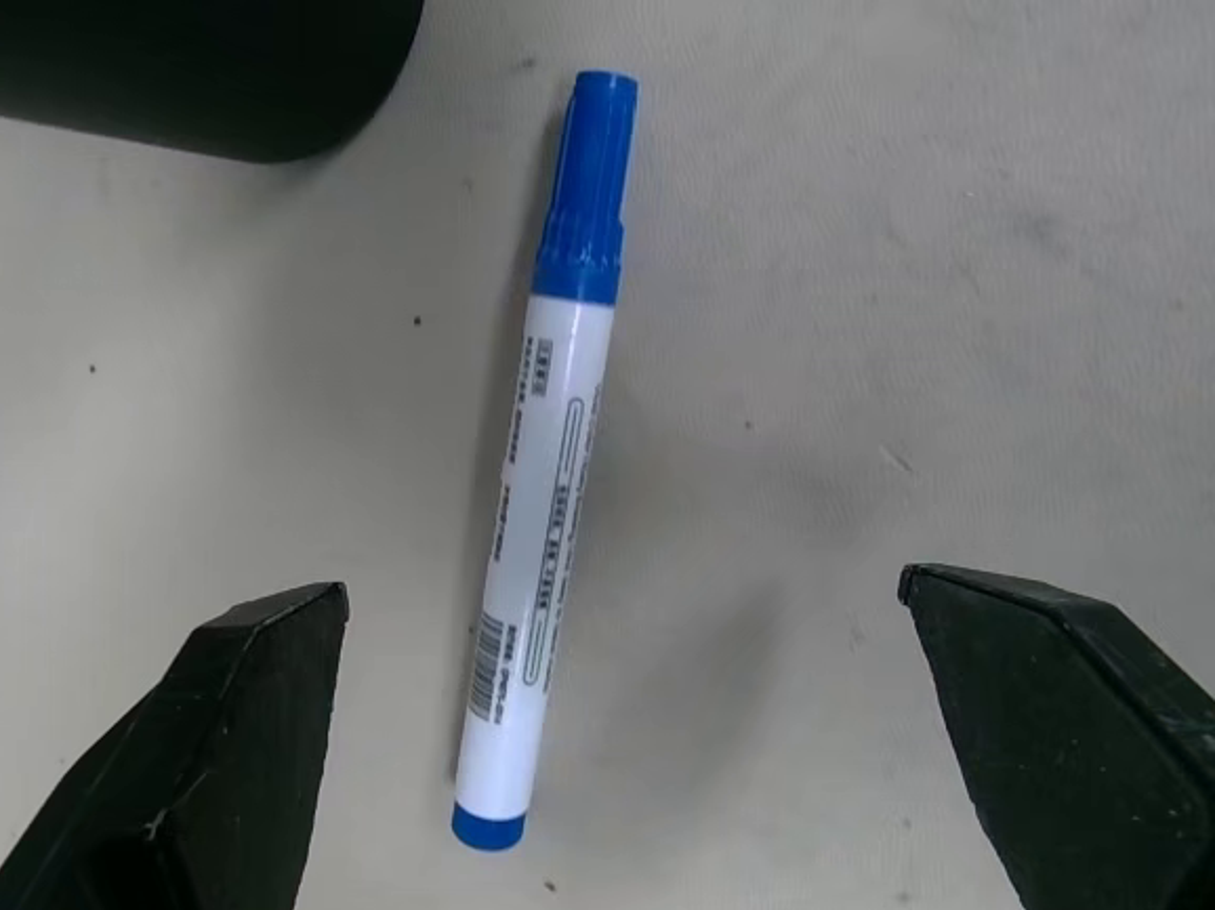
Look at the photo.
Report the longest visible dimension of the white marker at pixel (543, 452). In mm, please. 132 mm or so.
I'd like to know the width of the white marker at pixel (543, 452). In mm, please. It measures about 13 mm.
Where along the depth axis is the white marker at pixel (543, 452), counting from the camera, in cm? It's roughly 13.2 cm from the lens.
